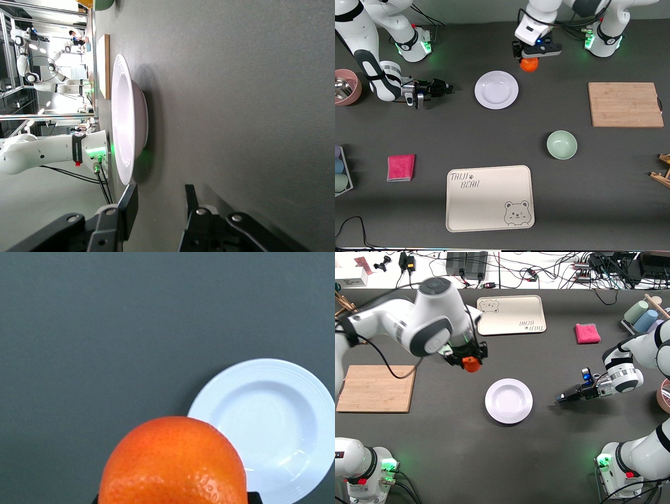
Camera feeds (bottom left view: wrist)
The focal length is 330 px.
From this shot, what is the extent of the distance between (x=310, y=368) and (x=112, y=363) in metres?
0.282

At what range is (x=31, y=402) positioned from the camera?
1.520 ft

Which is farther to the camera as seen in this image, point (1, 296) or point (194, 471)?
point (1, 296)

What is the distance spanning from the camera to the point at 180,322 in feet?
1.484

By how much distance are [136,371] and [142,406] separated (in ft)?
0.163

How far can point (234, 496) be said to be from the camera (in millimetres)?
126

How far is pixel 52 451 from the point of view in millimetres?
472

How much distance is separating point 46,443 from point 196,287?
0.296 metres

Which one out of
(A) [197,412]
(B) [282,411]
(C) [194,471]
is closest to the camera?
(C) [194,471]

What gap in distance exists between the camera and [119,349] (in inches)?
17.96

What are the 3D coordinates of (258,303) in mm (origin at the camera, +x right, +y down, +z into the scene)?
(126, -103, 450)

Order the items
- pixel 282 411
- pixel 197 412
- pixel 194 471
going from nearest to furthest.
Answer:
pixel 194 471, pixel 197 412, pixel 282 411

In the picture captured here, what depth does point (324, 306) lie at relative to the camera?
1.480ft

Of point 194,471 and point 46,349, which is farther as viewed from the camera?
point 46,349

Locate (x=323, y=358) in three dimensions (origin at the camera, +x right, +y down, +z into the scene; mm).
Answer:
(227, -29, 460)

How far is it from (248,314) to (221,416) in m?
0.148

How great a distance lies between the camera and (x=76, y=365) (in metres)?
0.458

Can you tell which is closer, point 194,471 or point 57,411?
point 194,471

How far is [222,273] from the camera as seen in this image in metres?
0.445

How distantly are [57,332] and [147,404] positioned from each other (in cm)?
15.2

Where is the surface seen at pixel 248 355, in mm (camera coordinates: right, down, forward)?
(115, -31, 459)

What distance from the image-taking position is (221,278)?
1.463 ft

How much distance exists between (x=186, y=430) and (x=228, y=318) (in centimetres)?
33.4
